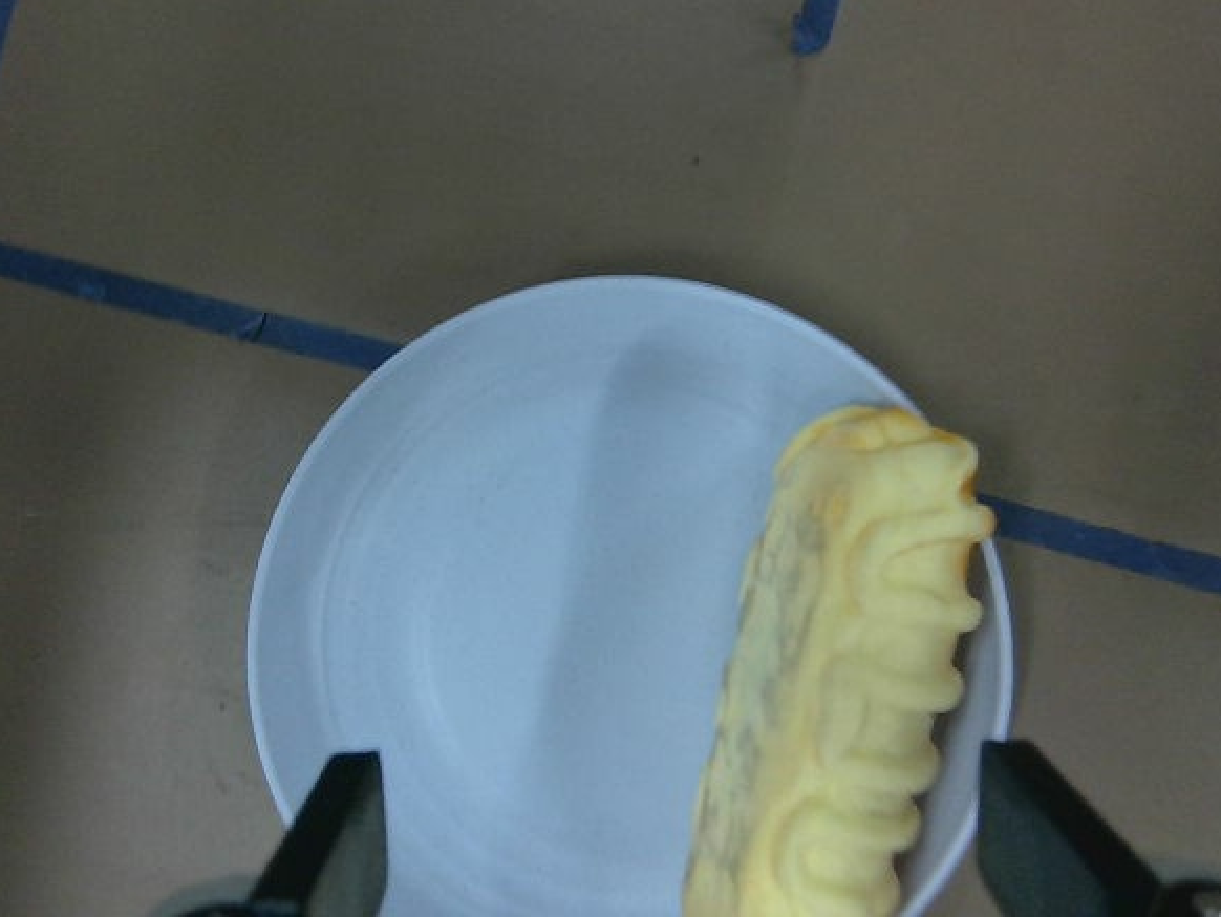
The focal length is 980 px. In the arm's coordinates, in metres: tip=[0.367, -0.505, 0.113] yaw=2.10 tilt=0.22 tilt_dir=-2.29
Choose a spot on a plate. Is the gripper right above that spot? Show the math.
Plate: at (510, 534)
Spot straight below the gripper: (676, 657)
Offset right in the picture ~ -0.046 m
Offset up in the picture ~ 0.035 m
Picture right, in the arm's axes = (cos(yaw), sin(yaw)) = (cos(2.10), sin(2.10)) = (-0.505, 0.863)
Picture up, in the arm's axes = (-sin(yaw), cos(yaw)) = (-0.863, -0.505)
Move = offset right * picture right + offset up * picture up = -0.046 * (-0.505, 0.863) + 0.035 * (-0.863, -0.505) = (-0.007, -0.057) m
New position = tip + move = (0.367, -0.505) + (-0.007, -0.057) = (0.360, -0.562) m
Distance to move = sqrt((-0.007)**2 + (-0.057)**2) = 0.057 m
Lined up (within 0.02 m)? 0.057 >= 0.02, so no
